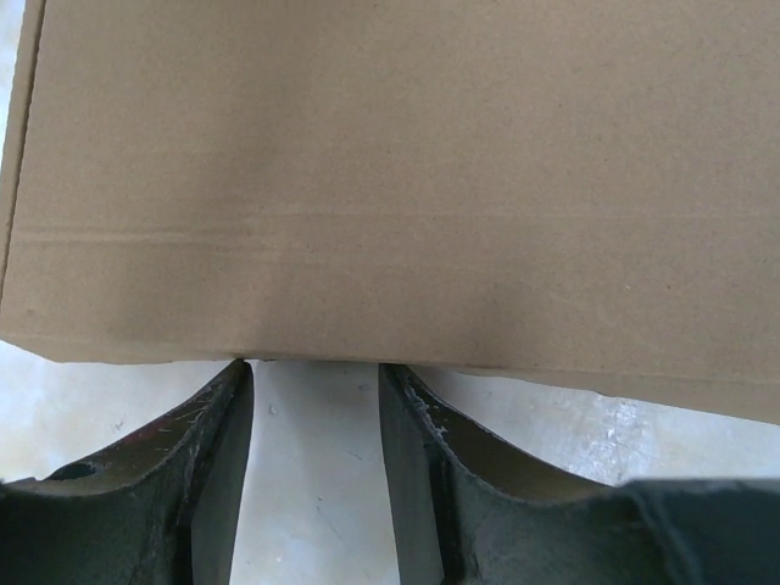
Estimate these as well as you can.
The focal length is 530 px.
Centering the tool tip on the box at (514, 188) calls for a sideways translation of 0.044 m right.
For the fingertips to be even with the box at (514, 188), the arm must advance 0.011 m.
